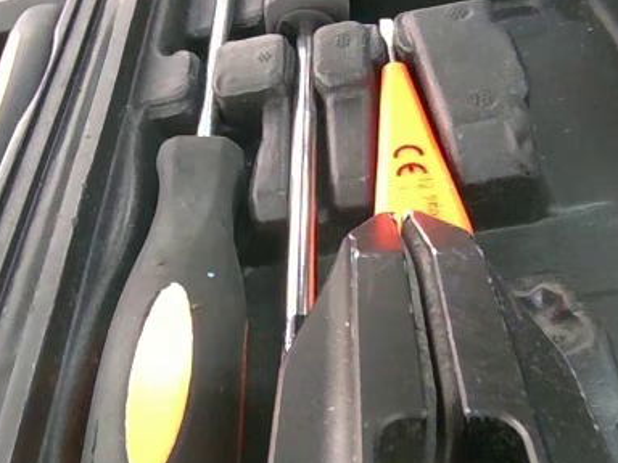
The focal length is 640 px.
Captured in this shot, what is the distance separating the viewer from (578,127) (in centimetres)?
13.3

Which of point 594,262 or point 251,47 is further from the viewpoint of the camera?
point 251,47

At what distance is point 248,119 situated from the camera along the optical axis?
14.3cm

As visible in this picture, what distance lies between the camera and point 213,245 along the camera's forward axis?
11.4cm

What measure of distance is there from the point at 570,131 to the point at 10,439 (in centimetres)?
11.8

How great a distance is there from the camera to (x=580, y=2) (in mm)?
156

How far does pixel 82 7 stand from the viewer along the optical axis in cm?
16.5

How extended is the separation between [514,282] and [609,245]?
2.0 centimetres

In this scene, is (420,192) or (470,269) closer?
(470,269)

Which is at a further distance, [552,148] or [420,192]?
[552,148]

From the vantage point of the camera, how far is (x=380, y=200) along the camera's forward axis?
11.0cm

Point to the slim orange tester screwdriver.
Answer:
(411, 161)

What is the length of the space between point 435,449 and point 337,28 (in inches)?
4.22

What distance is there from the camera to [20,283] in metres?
0.11

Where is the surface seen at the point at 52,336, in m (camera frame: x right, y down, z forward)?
(-0.041, 0.017, 0.105)

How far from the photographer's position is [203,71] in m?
0.15

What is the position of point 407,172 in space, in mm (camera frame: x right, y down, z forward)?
(18, -11, 113)

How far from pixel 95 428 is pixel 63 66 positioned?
91mm
